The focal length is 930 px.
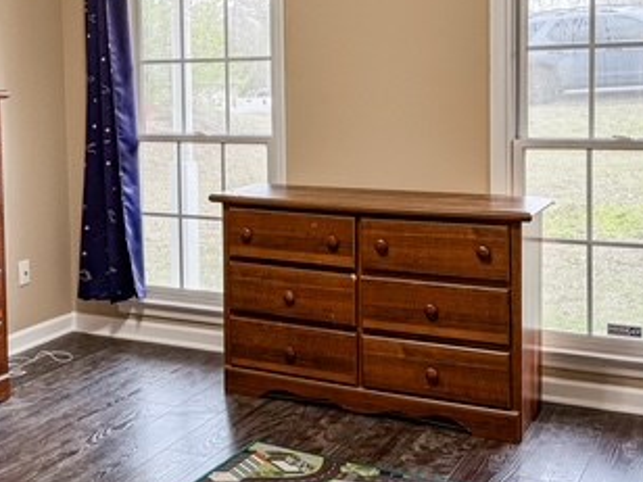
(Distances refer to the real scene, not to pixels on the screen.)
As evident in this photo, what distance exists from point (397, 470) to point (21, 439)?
1367mm

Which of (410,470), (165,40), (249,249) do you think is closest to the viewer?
(410,470)

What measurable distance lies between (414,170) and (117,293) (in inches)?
63.2

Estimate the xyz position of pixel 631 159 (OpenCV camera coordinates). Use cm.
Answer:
(118, -32, 369)

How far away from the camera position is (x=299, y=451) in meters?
3.36

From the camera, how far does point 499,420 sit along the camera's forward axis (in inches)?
136

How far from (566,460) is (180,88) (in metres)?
2.43

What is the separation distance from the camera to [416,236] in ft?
11.5

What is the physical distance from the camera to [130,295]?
4585mm

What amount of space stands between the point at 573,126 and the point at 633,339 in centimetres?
85

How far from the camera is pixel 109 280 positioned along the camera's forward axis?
456 cm

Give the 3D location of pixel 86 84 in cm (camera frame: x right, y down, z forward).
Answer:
(-118, -78, 455)

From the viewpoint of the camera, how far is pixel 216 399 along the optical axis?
388 centimetres

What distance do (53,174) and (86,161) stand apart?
25 centimetres

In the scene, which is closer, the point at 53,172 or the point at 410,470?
the point at 410,470

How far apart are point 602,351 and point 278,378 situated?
1264mm

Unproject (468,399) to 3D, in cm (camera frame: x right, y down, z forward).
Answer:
(52, 56, 350)

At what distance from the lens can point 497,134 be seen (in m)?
3.80

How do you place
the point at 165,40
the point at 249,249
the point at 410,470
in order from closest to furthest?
the point at 410,470 < the point at 249,249 < the point at 165,40

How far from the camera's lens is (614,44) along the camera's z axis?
3.63m

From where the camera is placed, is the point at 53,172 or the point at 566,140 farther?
the point at 53,172

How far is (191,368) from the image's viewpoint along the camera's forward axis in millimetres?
4292

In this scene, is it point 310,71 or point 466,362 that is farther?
point 310,71
